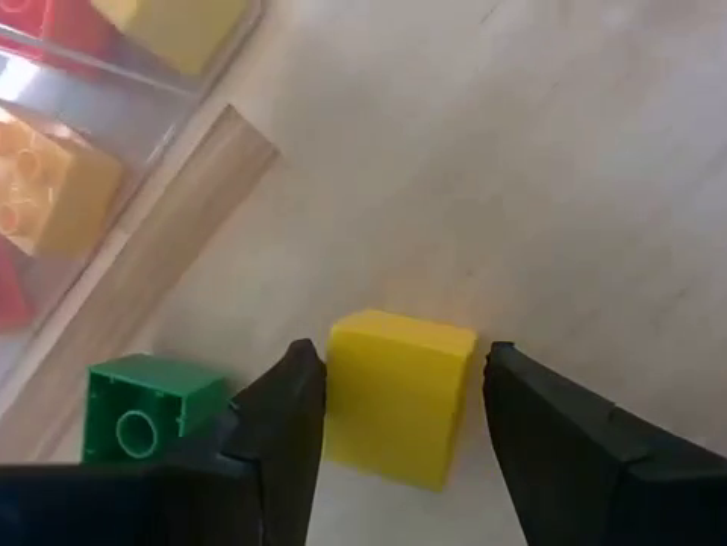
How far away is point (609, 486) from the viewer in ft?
0.20

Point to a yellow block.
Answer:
[394, 398]

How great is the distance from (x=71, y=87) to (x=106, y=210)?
4.1 centimetres

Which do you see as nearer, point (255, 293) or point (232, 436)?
point (232, 436)

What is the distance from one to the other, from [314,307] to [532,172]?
0.220ft

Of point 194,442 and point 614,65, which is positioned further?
point 614,65

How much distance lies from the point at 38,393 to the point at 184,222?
0.09 meters

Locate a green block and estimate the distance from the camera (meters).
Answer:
[144,413], 0.128 meters

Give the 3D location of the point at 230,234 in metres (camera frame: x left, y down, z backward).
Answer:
(0.039, -0.011, -0.143)

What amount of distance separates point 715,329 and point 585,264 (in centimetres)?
3.2

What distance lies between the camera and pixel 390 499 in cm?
13.5

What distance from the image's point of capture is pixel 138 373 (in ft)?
0.44

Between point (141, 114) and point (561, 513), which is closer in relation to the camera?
point (561, 513)

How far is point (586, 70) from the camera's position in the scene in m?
0.12

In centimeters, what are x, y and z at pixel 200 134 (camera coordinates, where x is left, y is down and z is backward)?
(4.8, -4.1, -14.4)

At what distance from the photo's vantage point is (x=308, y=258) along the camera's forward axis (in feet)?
0.45

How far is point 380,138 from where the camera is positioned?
12.9cm

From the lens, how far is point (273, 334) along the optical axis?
14.2cm

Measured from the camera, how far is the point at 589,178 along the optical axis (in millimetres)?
116
